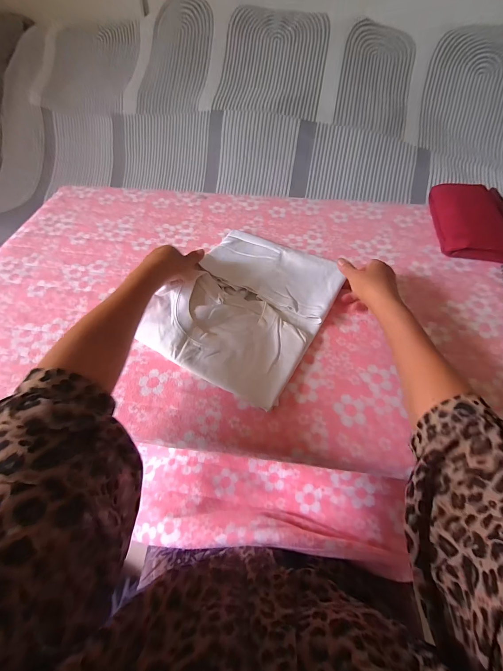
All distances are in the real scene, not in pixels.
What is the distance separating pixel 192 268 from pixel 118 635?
1.482 ft

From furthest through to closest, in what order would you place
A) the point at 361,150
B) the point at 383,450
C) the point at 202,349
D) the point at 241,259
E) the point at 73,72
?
1. the point at 73,72
2. the point at 361,150
3. the point at 241,259
4. the point at 202,349
5. the point at 383,450

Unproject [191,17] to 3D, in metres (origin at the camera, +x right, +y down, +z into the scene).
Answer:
(-0.240, -1.282, 1.111)

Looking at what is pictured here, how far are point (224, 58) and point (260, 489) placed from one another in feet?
4.922

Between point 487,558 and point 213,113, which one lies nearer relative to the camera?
point 487,558

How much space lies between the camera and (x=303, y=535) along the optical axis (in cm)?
39.9

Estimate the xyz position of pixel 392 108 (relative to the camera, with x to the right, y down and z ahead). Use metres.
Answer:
(0.536, -0.861, 1.047)

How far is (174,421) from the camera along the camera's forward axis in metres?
0.380

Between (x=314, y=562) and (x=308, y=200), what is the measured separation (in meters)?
0.740

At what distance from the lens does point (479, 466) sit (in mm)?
257

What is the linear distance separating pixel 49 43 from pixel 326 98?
122.5 centimetres

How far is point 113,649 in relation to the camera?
0.567 feet

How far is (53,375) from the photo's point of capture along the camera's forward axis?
0.254 metres

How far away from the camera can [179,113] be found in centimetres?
110.6

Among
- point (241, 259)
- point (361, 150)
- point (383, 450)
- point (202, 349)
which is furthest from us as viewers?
point (361, 150)

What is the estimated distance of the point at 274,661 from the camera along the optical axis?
0.201 meters

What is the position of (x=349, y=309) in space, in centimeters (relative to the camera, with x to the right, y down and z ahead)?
(17.4, -4.7, 48.8)

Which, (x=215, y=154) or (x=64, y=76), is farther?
(x=64, y=76)

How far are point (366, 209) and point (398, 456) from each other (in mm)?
568

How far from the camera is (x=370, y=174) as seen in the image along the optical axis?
1.039 meters

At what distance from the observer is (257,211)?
673 mm

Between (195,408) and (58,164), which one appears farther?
(58,164)

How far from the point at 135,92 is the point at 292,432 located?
1.491 m
